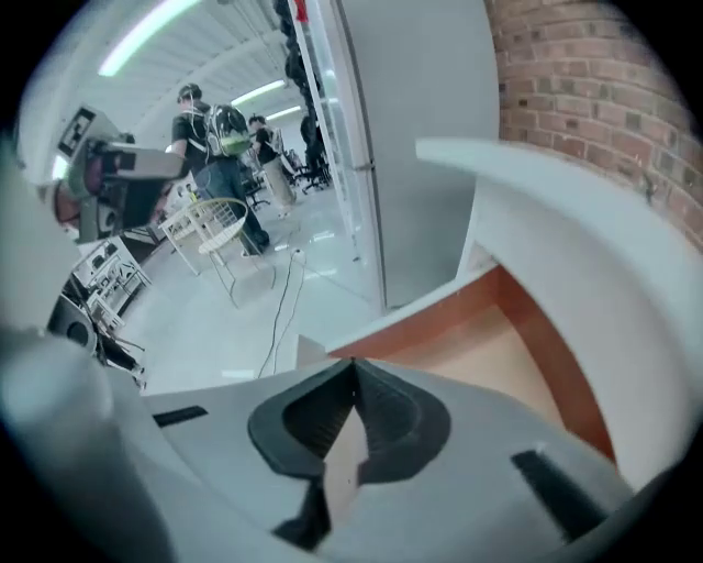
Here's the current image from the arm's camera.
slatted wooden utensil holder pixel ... No slatted wooden utensil holder visible
depth of the spot at [319, 223] ... 208.9 centimetres
the spot at [199, 286] depth value ... 163.4 centimetres
